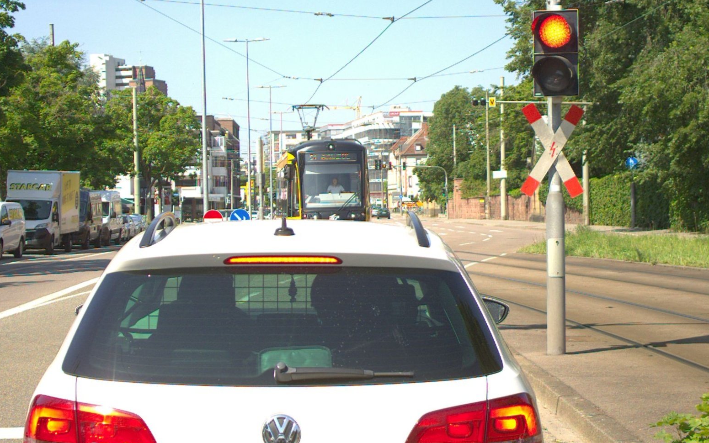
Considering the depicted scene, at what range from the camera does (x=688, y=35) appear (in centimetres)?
5503

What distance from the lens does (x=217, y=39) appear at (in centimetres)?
4887

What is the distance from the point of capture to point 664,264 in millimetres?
32575

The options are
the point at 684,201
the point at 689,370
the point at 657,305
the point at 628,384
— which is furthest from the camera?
the point at 684,201

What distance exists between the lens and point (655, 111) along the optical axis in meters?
60.1

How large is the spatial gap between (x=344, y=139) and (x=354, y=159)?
76.3 inches

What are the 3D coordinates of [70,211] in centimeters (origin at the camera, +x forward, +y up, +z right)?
(5802, 37, -1055)

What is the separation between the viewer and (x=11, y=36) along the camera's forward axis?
2227 inches

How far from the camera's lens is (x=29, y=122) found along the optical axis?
2570 inches

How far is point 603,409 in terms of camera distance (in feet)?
34.0

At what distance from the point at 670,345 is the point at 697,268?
53.5 ft

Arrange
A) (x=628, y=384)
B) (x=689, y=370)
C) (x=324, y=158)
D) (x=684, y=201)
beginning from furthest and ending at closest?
(x=684, y=201), (x=324, y=158), (x=689, y=370), (x=628, y=384)

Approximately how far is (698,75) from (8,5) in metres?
24.2

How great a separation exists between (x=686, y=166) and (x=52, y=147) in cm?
2608

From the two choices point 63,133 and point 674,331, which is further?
point 63,133

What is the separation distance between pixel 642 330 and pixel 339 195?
32035 mm

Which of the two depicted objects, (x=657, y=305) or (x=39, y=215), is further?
(x=39, y=215)

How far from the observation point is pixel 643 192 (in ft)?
230

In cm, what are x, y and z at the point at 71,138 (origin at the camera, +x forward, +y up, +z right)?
(7449, 395, -1352)

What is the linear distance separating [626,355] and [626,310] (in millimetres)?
5822

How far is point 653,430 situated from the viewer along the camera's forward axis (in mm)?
9348

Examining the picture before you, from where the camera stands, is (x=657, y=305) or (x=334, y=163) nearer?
(x=657, y=305)

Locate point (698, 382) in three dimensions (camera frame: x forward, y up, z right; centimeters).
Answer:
(1179, -120, 258)
